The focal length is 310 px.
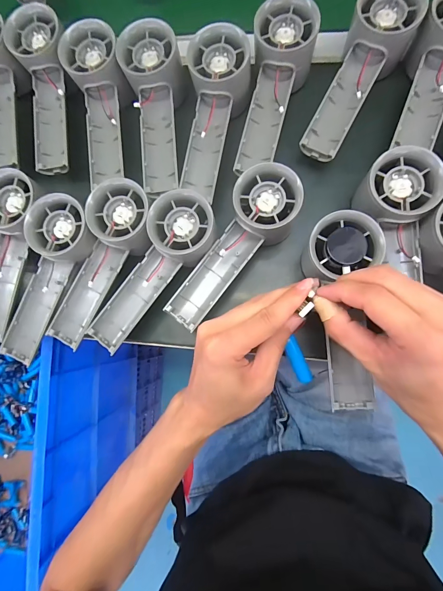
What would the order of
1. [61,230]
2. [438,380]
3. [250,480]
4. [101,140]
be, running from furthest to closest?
[250,480]
[101,140]
[61,230]
[438,380]

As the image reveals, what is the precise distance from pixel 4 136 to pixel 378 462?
22.82 inches

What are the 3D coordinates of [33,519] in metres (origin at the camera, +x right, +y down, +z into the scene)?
(-0.242, 0.288, 0.394)

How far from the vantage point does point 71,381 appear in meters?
0.50

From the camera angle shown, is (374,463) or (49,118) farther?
(374,463)

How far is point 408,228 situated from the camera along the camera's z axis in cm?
26.7

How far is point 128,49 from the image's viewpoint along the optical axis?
0.29 metres

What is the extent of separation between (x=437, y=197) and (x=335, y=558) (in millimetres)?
329

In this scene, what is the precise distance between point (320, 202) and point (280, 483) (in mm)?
319

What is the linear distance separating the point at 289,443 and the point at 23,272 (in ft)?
1.18

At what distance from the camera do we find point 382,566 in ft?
0.92

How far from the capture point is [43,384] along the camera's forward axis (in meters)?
0.42

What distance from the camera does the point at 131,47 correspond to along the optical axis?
291 mm

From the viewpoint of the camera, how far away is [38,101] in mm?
321

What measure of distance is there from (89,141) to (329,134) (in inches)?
9.29

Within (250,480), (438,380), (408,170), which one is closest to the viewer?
(438,380)

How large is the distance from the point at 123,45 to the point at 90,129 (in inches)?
3.17

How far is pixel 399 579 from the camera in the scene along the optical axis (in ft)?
0.88

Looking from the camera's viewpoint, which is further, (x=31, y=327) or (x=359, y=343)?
(x=31, y=327)

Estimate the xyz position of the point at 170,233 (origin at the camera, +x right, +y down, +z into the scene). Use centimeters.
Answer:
(-4.5, -5.5, 27.1)

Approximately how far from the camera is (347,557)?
283mm

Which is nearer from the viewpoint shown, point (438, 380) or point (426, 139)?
point (438, 380)

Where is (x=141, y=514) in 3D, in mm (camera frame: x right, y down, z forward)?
(-73, 201, 281)
